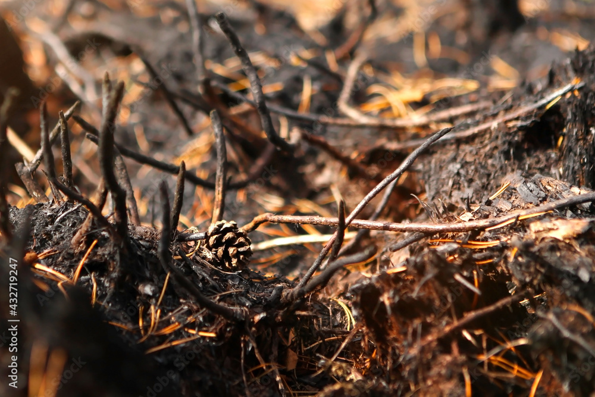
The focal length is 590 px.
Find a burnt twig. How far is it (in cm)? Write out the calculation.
Position in the image: (370, 121)
Opposite edges: (211, 83), (489, 106)
Size in the image = sqrt((489 - 211)^2 + (106 - 83)^2) = 279 px
Real size ≈ 25.7 cm
Depth = focal length * real size / size in the image = 590 * 25.7 / 279 = 54.3 cm
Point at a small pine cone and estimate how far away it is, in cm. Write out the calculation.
Position in the image: (228, 245)
Opposite edges: (213, 224), (243, 267)
Size in the image = sqrt((243 - 213)^2 + (267 - 224)^2) = 52 px
Real size ≈ 3.6 cm
Depth = focal length * real size / size in the image = 590 * 3.6 / 52 = 40.8 cm
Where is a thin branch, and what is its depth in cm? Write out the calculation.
Position in the image: (174, 167)
Opposite edges: (72, 117), (258, 176)
Size in the image = sqrt((258 - 72)^2 + (176 - 117)^2) = 195 px
Real size ≈ 15.7 cm
Depth = focal length * real size / size in the image = 590 * 15.7 / 195 = 47.5 cm
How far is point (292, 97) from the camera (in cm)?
63.5
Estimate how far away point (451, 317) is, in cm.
34.3
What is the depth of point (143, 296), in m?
0.357
